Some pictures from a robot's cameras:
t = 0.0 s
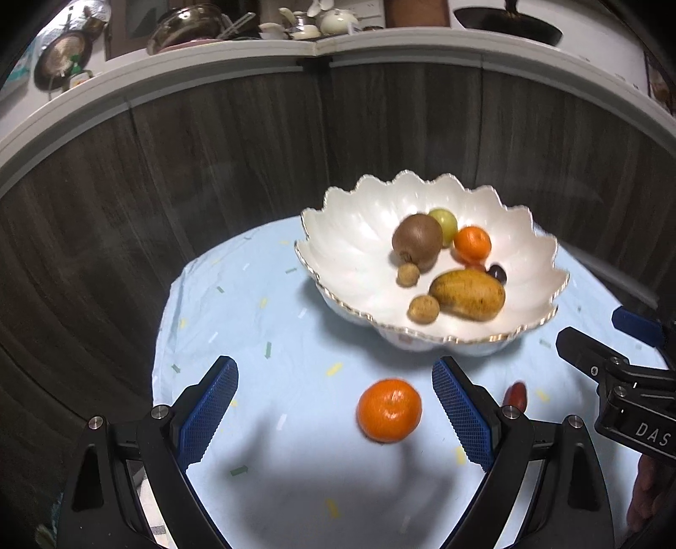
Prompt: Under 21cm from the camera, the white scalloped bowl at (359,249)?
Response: no

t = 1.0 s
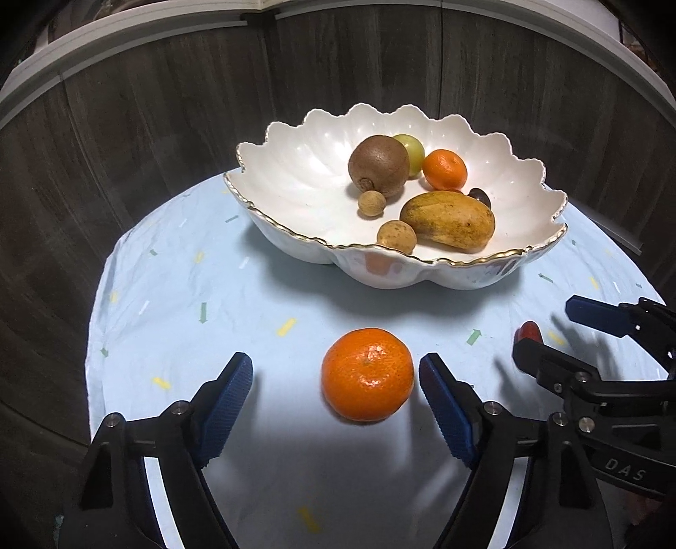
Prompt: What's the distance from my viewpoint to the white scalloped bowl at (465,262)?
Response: 10.7cm

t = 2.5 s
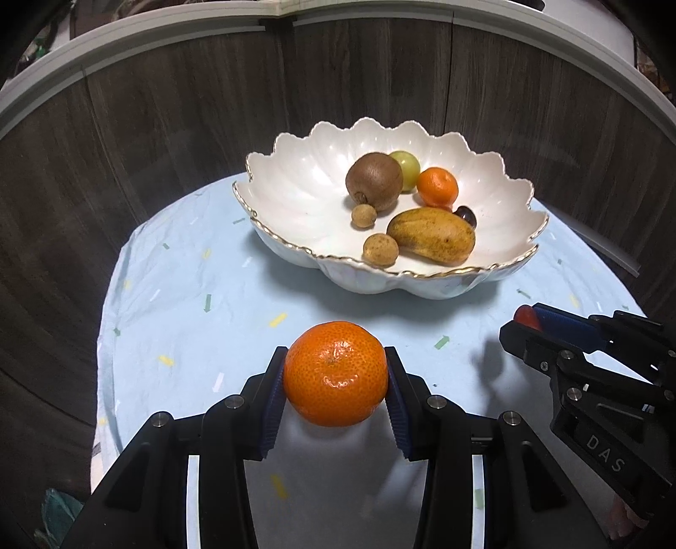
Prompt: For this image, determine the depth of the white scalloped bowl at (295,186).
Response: 26.9cm

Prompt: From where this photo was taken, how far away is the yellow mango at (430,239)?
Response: 19.3cm

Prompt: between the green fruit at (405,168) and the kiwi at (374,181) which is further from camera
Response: the green fruit

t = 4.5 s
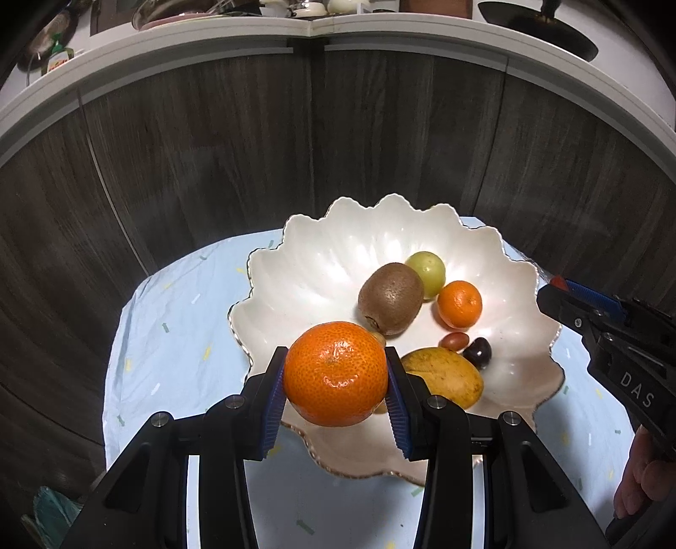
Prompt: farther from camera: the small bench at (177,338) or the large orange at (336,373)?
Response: the small bench

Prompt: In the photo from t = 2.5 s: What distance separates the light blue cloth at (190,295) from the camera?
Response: 20.0cm

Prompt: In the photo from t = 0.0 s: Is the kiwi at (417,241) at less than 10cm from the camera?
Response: no

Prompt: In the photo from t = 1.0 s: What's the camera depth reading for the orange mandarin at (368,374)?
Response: 10.6cm

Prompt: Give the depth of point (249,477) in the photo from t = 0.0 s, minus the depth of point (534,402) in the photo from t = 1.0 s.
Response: 3.1cm

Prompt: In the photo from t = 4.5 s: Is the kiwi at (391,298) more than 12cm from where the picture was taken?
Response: yes

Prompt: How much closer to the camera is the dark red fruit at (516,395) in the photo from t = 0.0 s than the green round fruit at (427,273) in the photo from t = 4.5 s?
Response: 8.3cm

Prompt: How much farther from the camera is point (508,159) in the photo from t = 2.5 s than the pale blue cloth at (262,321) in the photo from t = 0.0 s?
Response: 12.1cm

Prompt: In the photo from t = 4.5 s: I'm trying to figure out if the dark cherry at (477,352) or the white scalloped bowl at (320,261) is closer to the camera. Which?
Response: the dark cherry

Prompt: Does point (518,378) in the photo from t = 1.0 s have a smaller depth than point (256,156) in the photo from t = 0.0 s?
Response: yes

